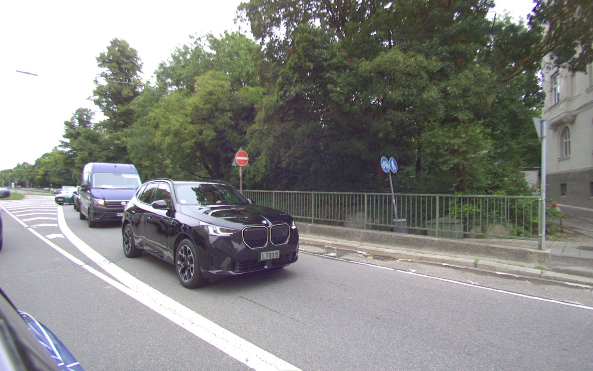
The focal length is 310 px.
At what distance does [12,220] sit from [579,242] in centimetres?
2299

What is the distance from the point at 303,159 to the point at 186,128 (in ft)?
25.6

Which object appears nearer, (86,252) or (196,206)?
(196,206)

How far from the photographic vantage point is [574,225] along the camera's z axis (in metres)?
13.3

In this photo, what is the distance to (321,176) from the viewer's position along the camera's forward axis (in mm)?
17254

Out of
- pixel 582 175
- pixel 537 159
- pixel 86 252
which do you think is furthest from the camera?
pixel 537 159

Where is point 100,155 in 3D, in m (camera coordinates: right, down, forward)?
(-24.62, -3.60, 39.57)

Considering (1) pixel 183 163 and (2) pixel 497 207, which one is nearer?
(2) pixel 497 207

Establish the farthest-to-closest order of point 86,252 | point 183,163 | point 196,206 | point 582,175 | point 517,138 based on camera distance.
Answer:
point 183,163, point 582,175, point 517,138, point 86,252, point 196,206

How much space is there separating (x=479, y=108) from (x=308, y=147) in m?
8.95

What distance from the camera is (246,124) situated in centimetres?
2237

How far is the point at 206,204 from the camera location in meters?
6.70

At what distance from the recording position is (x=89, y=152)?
39227mm

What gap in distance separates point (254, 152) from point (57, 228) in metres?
11.3

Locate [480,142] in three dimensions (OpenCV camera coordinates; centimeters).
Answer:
(689, -149, 1125)

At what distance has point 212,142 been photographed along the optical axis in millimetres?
22603

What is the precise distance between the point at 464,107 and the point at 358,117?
4.95 m

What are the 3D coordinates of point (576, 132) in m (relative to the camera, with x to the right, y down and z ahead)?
(18.98, -3.39, 20.54)

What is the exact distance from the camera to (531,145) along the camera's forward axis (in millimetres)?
41097

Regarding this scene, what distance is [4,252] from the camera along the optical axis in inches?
289

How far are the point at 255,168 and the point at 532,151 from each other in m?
44.5

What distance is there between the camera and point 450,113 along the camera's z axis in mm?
13141
